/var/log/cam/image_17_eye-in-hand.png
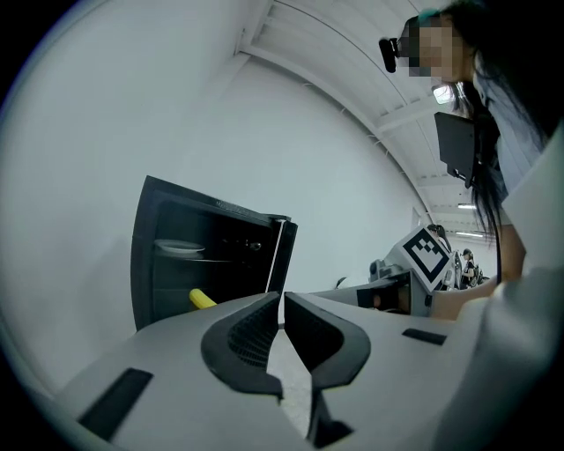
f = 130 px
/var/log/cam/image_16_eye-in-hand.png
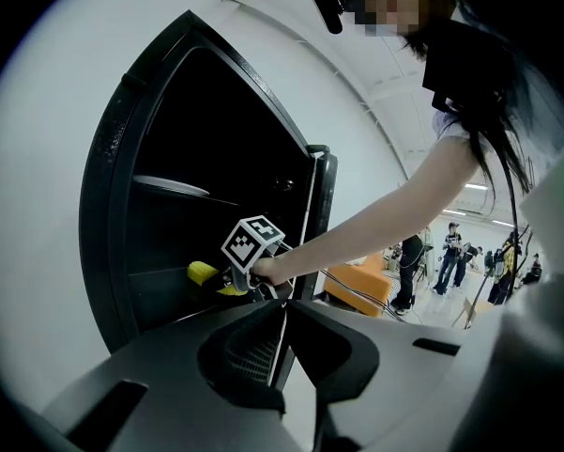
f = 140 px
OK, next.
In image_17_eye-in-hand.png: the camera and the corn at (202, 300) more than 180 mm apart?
yes
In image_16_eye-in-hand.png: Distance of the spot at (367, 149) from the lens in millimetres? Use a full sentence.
Looking through the camera, the spot at (367, 149) is about 1620 mm away.
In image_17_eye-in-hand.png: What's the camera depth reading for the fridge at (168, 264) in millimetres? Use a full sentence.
From the lens, the fridge at (168, 264) is about 434 mm away.
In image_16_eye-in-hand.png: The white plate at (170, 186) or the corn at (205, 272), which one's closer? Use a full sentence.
In the depth comparison of the corn at (205, 272) and the white plate at (170, 186), the closer one is the white plate.
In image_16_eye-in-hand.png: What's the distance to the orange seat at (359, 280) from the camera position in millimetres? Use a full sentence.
The orange seat at (359, 280) appears at a camera distance of 1311 mm.
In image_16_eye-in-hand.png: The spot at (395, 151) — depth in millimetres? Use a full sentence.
From where the picture was taken, the spot at (395, 151) is about 2121 mm away.
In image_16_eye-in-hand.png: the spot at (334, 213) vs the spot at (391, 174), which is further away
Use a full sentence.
Between the spot at (334, 213) and the spot at (391, 174), the greater distance from the camera belongs to the spot at (391, 174).
